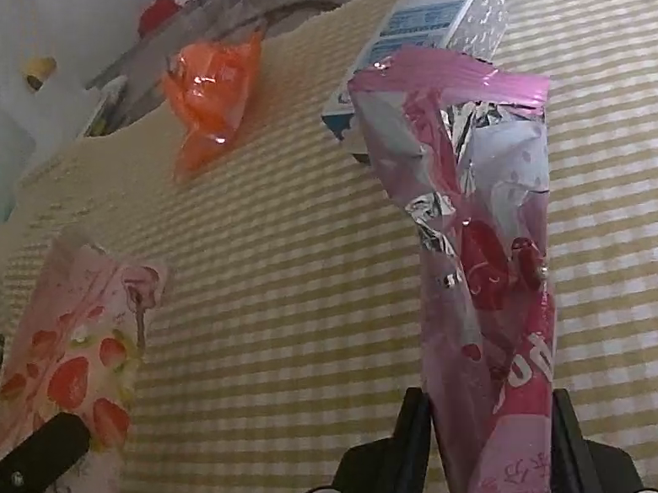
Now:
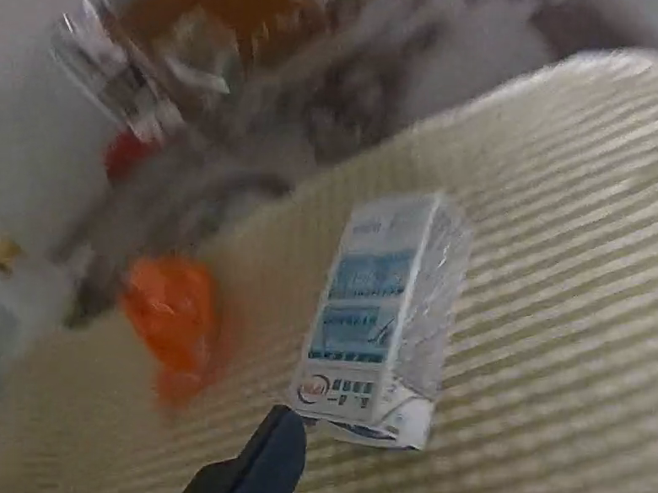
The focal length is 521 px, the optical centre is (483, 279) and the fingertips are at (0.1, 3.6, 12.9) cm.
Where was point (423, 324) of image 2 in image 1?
[463, 52]
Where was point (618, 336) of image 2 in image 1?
[631, 83]
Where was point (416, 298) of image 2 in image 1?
[459, 34]
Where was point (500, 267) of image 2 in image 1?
[532, 40]
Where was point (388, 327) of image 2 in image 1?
[434, 44]
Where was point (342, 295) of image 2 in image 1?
[393, 33]
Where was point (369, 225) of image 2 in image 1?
out of view
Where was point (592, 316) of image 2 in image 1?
[609, 70]
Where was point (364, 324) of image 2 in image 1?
[412, 45]
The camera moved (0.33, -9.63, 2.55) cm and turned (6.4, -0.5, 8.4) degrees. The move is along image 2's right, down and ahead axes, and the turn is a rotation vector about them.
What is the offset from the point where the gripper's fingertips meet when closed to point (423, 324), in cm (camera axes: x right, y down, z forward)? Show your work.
Same point in image 1: (463, 52)
Lens distortion: too large to triangulate
Depth by eye: about 21.5 cm
Right of the camera = (x - centre x) * depth / focal length = (423 - 483) * 21.5 / 521 = -2.5 cm
Down from the camera = (y - centre y) * depth / focal length = (324 - 279) * 21.5 / 521 = 1.9 cm
Offset = (right, down, depth) - fingertips = (-2.5, 1.9, 21.5) - (0.1, 3.6, 12.9) = (-2.6, -1.7, 8.6) cm
Between the fingers? no
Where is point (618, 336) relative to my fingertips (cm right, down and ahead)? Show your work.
Same point in image 1: (631, 83)
Lens distortion: too large to triangulate
Depth by eye: about 20.3 cm
Right of the camera: about 5.4 cm
Down from the camera: about 2.3 cm
Offset = (right, down, depth) - fingertips = (5.4, 2.3, 20.3) - (0.1, 3.6, 12.9) = (5.3, -1.3, 7.4) cm
Between the fingers? no
